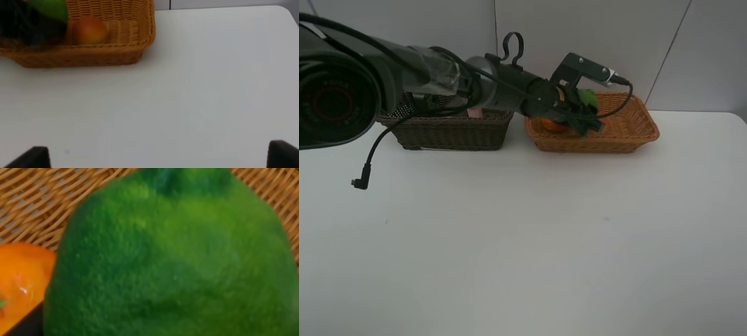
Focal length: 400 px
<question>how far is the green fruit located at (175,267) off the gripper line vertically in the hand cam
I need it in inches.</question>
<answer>1.5 in up</answer>
